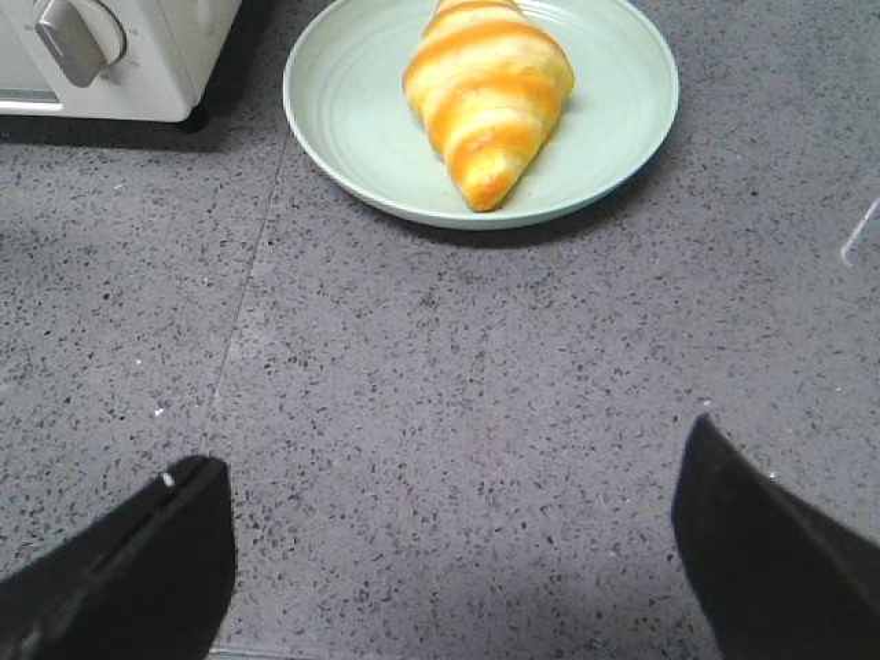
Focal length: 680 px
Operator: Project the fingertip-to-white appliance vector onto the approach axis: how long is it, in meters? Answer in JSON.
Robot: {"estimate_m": 0.206}
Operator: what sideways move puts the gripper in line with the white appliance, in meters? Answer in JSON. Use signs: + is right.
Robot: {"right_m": -0.154}
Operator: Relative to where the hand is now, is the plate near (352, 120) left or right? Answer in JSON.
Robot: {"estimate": "left"}
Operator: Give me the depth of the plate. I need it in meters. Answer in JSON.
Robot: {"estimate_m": 0.362}
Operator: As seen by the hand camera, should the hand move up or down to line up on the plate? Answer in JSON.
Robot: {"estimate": "up"}
